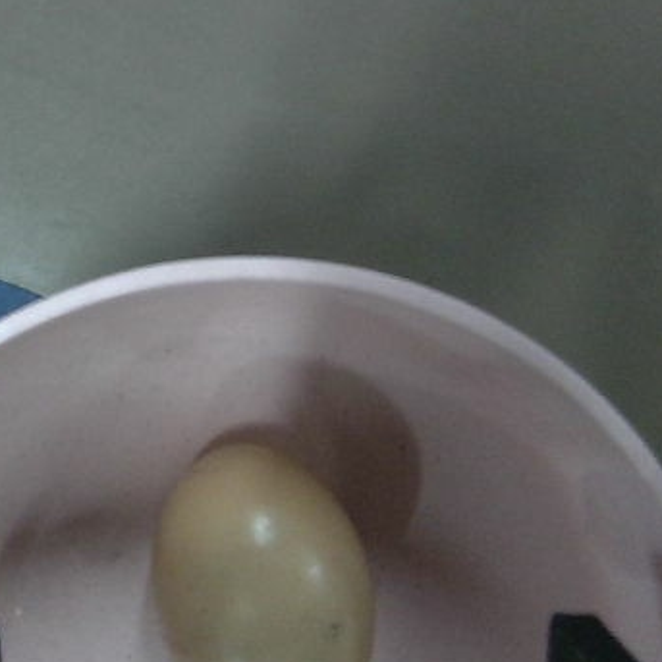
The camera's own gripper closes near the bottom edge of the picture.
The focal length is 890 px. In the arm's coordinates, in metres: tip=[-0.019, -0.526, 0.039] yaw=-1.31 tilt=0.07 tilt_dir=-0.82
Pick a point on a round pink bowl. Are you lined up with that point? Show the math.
Round pink bowl: at (58, 435)
Going straight down, the gripper lands at: (263, 630)
Offset right in the picture ≈ -0.039 m
Offset up in the picture ≈ 0.034 m
Picture right, in the arm's axes = (cos(yaw), sin(yaw)) = (cos(-1.31), sin(-1.31)) = (0.258, -0.966)
Picture up, in the arm's axes = (-sin(yaw), cos(yaw)) = (0.966, 0.258)
Move = offset right · picture right + offset up · picture up = -0.039 · (0.258, -0.966) + 0.034 · (0.966, 0.258) = (0.023, 0.046) m
Goal = tip + move = (-0.019, -0.526) + (0.023, 0.046) = (0.004, -0.480) m
Length of the move = √(0.023² + 0.046²) = 0.051 m
Lined up (within 0.02 m)? 0.051 ≥ 0.02, so no
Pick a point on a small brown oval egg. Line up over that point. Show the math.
Small brown oval egg: at (259, 593)
Going straight down, the gripper lands at: (263, 630)
Offset right in the picture ≈ 0.000 m
Offset up in the picture ≈ 0.007 m
Picture right, in the arm's axes = (cos(yaw), sin(yaw)) = (cos(-1.31), sin(-1.31)) = (0.258, -0.966)
Picture up, in the arm's axes = (-sin(yaw), cos(yaw)) = (0.966, 0.258)
Move = offset right · picture right + offset up · picture up = 0.000 · (0.258, -0.966) + 0.007 · (0.966, 0.258) = (0.007, 0.002) m
Goal = tip + move = (-0.019, -0.526) + (0.007, 0.002) = (-0.012, -0.524) m
Length of the move = √(0.007² + 0.002²) = 0.007 m
Lined up already (within 0.02 m)? 0.007 < 0.02, so yes
